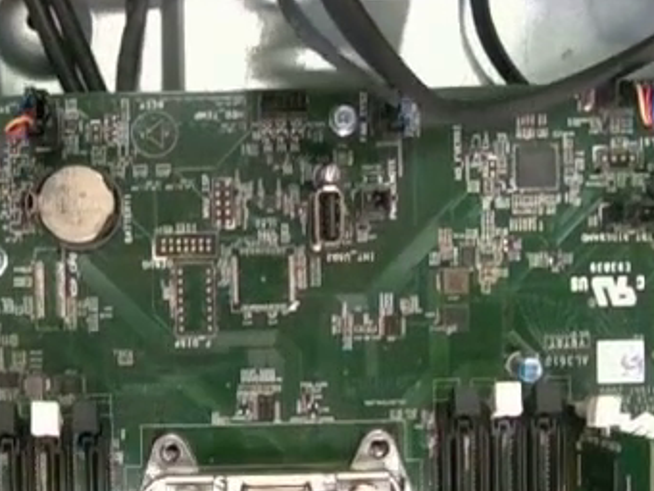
- What's the distance from my viewpoint to the spot at <560, 158>?
- Looks like 0.216 m.
- Along the viewing direction, how far away is the spot at <197, 151>?
- 0.204 m, roughly.
- Depth of the spot at <318, 428> from the viewer?
- Its depth is about 0.203 m.
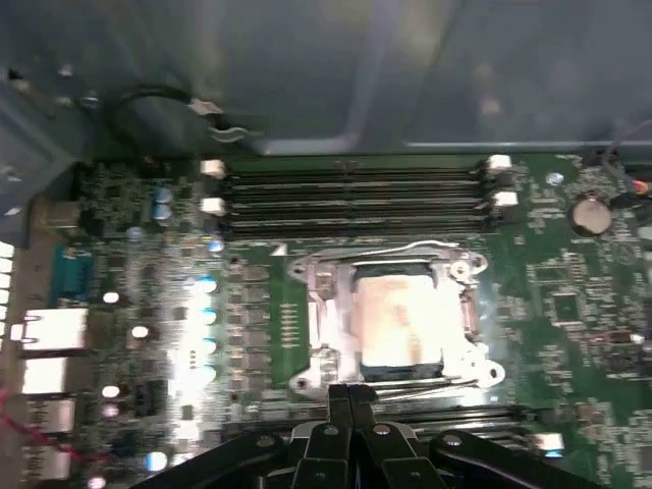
- What's the distance from my viewpoint to the spot at <118, 254>?
- Looks like 0.203 m.
- Along the viewing direction, how far away is the spot at <47, 83>?
- 0.143 m, roughly.
- Depth of the spot at <198, 397> from the viewer?
- Its depth is about 0.189 m.
